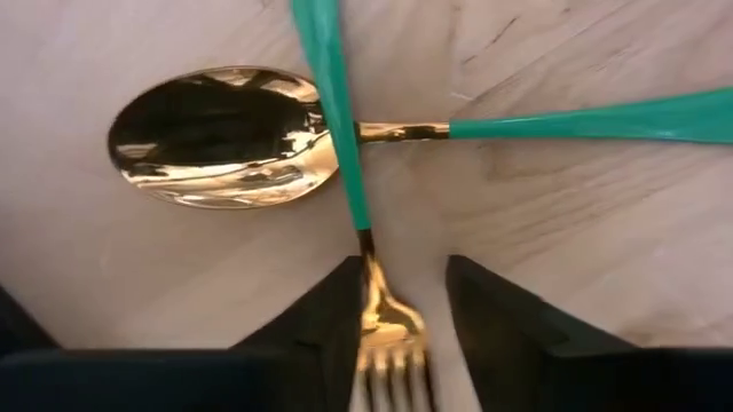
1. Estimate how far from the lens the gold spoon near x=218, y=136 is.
Maybe 8.6 centimeters.
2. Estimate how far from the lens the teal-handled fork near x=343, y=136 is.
Maybe 8.6 centimeters.
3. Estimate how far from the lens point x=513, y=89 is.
Maybe 8.6 centimeters.
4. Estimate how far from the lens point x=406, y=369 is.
Maybe 10.6 centimeters.
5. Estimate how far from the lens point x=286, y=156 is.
Maybe 8.7 centimeters.
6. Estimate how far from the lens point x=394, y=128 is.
Maybe 8.8 centimeters.
